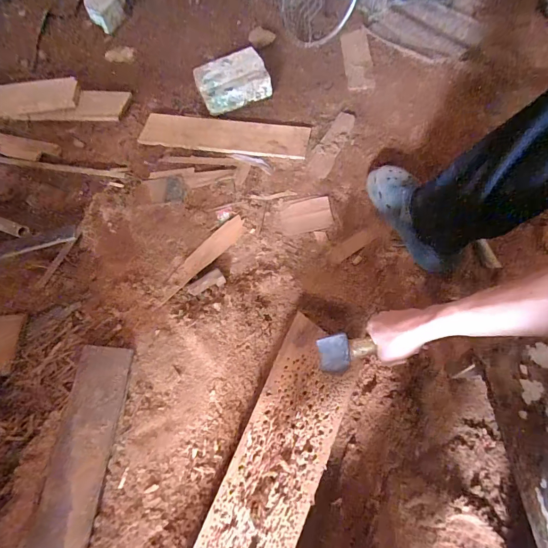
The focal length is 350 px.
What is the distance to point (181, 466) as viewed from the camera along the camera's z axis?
55.0 cm

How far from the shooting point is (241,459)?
506 millimetres

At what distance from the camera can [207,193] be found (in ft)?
2.605

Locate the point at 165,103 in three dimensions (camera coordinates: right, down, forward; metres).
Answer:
(-0.287, -0.448, 0.931)

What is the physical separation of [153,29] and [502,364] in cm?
133.1

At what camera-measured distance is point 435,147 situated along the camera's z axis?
0.828 metres

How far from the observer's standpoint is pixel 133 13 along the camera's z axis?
3.749 ft

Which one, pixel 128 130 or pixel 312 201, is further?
pixel 128 130

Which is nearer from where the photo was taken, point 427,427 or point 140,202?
point 427,427

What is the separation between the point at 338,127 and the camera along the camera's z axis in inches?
33.42

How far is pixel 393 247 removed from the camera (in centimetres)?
74.0

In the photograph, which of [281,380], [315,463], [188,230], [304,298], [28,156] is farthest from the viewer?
[28,156]

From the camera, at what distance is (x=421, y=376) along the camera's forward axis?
575 mm

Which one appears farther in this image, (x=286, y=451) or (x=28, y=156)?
(x=28, y=156)

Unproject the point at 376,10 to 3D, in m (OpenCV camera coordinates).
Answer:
(0.311, -0.802, 1.075)

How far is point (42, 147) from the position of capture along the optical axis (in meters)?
0.868

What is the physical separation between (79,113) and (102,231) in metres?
0.362

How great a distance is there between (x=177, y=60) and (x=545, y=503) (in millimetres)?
1366

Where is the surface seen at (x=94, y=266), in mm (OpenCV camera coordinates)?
(-369, -16, 726)

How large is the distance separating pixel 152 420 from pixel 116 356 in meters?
0.132

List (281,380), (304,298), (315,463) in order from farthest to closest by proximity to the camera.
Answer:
(304,298) → (281,380) → (315,463)

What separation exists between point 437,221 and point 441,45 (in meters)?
0.619

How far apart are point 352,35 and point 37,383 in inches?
45.40
